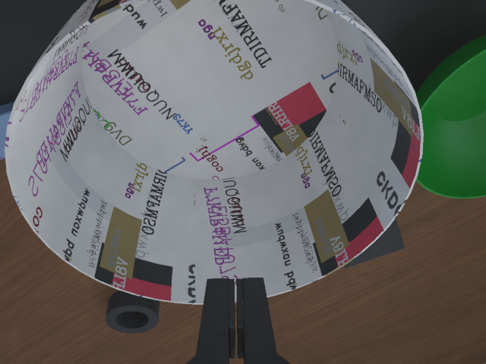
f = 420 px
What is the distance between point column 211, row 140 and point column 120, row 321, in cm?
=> About 23.1 centimeters.
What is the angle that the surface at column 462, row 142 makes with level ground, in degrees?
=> About 41°.
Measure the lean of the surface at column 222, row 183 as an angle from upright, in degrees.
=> About 11°.
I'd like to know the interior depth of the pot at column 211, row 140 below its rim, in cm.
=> About 10.1 centimeters.
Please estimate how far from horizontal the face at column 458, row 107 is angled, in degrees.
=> About 0°.
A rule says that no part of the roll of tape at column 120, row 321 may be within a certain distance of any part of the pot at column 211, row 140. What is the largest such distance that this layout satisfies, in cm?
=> About 14.9 centimeters.
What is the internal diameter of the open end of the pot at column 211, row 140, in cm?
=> About 17.9 centimeters.
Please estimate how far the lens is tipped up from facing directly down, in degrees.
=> About 42°.
